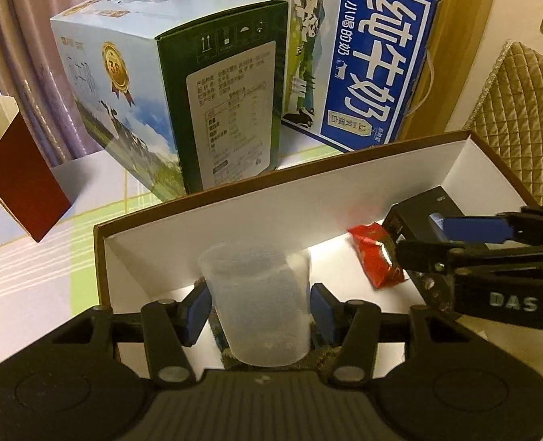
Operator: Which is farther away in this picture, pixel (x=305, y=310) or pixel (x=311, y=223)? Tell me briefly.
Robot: Pixel (x=311, y=223) is the farther one.
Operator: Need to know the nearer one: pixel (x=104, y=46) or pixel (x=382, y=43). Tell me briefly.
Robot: Looks like pixel (x=104, y=46).
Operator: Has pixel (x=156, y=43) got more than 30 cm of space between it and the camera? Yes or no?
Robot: No.
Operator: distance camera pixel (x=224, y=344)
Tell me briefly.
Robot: It's roughly 22.1 cm from the lens.
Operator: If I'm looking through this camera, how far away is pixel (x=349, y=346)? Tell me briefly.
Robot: Approximately 7.3 cm.
